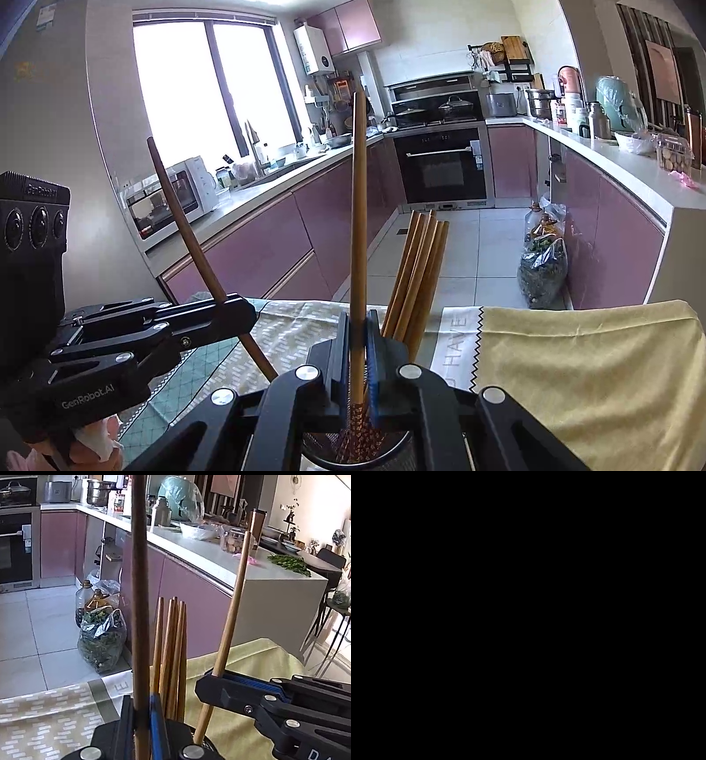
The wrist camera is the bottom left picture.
The real-world distance between the surface at 58,626 and the surface at 114,666 is approximately 0.6 metres.
From the lens, the surface at 114,666 is about 1.5 metres away.
Seen from the camera, the surface at 30,552 lies at a depth of 2.0 metres.
The depth of the surface at 295,534 is 4.2 metres.
The picture puts the surface at 288,619 at a depth of 1.0 metres.
Of the surface at 279,522 and the surface at 115,728, the one with the larger depth is the surface at 279,522.
The estimated depth of the surface at 58,626 from the camera is 1.7 metres.
